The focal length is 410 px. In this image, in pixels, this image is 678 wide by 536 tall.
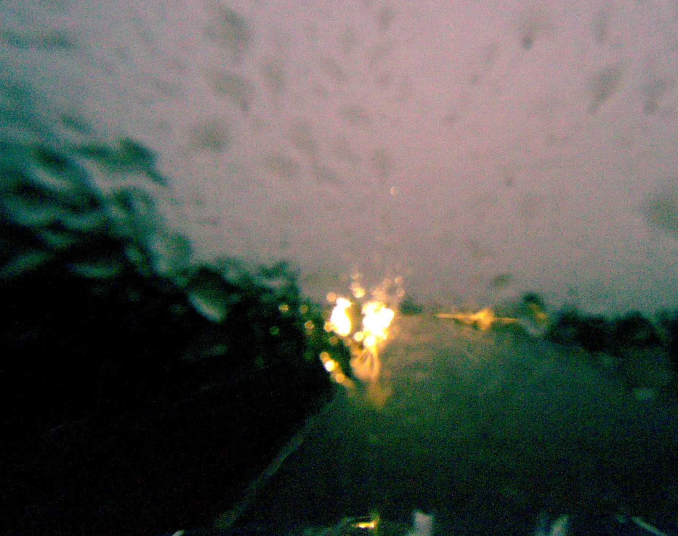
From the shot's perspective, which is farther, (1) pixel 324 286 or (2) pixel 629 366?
(1) pixel 324 286

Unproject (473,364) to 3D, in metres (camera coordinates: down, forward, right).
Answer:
(2.57, 10.43, 3.61)

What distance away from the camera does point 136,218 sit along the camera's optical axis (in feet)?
30.0

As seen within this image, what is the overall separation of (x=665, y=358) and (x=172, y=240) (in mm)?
12146

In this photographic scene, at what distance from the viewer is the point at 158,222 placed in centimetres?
972

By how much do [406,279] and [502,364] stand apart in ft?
27.6

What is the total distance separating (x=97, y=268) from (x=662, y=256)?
23.6 ft

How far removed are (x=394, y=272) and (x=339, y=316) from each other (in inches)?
2488

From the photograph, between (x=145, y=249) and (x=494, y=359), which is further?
(x=494, y=359)

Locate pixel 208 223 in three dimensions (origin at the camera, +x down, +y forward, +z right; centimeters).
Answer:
(-113, 1213, -330)

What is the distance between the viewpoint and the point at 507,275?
2.86 m

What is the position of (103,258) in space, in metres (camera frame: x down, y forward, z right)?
(-0.09, 7.27, -3.47)

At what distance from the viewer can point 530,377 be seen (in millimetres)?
8026

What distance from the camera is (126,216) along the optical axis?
27.7ft

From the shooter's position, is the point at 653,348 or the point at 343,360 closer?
the point at 653,348

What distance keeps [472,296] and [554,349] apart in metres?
11.8

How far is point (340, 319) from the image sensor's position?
6203 cm

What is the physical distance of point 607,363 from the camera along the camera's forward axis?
9.12 meters

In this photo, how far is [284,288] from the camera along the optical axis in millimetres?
31183

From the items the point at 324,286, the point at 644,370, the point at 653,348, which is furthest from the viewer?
the point at 324,286

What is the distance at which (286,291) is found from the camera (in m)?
31.6

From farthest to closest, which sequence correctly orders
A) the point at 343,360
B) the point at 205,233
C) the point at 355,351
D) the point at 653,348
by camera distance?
1. the point at 355,351
2. the point at 343,360
3. the point at 205,233
4. the point at 653,348

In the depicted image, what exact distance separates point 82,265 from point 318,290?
25.9 metres
